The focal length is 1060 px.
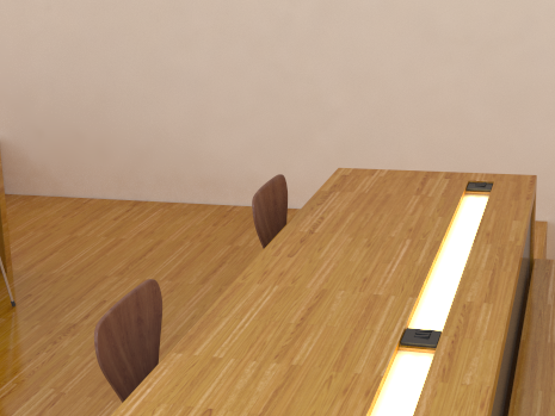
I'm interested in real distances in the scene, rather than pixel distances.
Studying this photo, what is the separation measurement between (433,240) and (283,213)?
0.67 metres

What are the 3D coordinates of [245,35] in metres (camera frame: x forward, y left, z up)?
(5.65, 0.17, 0.93)

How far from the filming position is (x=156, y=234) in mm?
5459

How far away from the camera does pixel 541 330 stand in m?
3.39

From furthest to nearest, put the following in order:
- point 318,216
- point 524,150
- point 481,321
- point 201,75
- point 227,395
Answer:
point 201,75 > point 524,150 > point 318,216 > point 481,321 > point 227,395

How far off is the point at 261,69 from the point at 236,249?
1.08 m

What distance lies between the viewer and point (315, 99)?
5639 millimetres

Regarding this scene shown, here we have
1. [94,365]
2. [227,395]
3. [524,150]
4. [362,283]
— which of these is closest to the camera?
[227,395]

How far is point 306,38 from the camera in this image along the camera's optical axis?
5560 millimetres

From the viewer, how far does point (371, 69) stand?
217 inches

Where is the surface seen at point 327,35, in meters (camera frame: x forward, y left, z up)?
(5.53, -0.26, 0.90)

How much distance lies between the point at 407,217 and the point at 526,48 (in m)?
2.07

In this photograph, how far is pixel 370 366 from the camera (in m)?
2.43

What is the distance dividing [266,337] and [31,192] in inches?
157

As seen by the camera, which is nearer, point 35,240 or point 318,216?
point 318,216

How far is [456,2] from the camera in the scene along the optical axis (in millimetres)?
5302

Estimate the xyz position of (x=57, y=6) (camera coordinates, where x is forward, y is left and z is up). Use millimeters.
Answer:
(5902, 1238, 1138)

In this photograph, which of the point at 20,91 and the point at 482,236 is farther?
the point at 20,91

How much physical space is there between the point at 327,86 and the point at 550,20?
1167 mm

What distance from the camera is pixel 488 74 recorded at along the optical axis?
5355 millimetres

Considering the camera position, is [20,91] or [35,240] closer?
[35,240]

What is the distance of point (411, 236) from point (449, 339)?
0.81 meters

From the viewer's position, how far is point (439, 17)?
534 cm
